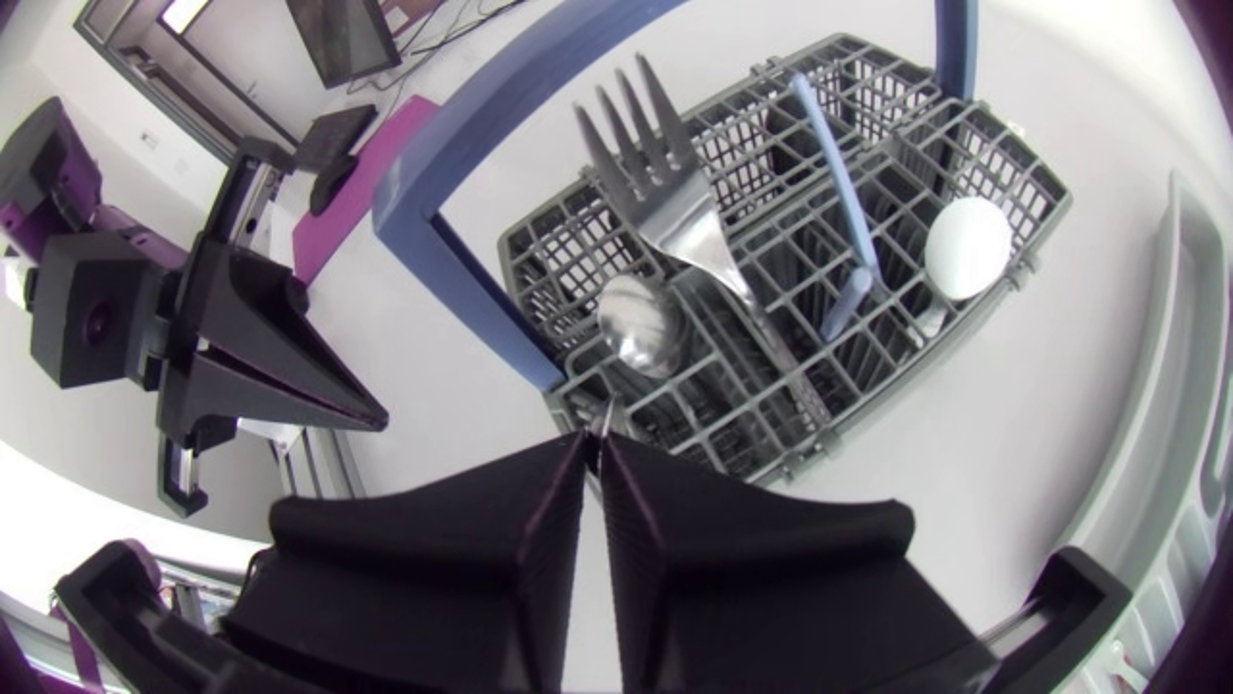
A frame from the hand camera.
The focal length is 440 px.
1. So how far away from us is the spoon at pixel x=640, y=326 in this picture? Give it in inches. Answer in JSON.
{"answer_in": 4.9}
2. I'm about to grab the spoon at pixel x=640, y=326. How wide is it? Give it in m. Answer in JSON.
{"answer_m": 0.023}
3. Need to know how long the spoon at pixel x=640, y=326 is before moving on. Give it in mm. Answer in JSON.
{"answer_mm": 33}
